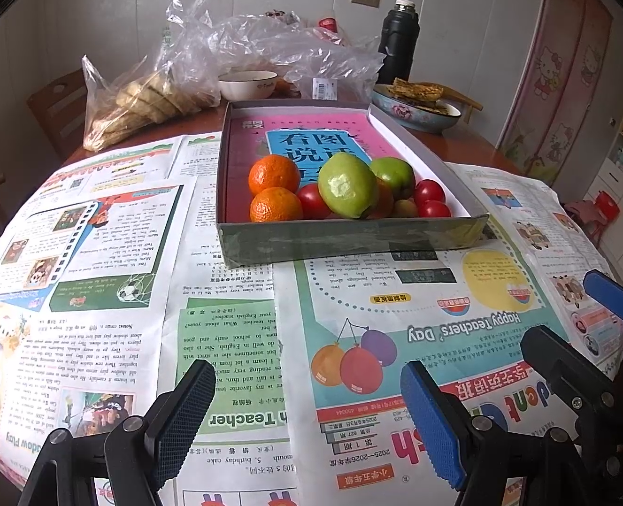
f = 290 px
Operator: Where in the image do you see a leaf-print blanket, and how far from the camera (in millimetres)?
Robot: No leaf-print blanket visible.
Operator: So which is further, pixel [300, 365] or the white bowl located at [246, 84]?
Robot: The white bowl located at [246, 84].
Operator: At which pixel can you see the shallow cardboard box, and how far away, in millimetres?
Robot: [354, 243], 215 mm
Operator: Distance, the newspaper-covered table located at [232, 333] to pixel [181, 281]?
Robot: 59 mm.
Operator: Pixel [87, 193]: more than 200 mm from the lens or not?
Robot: Yep.
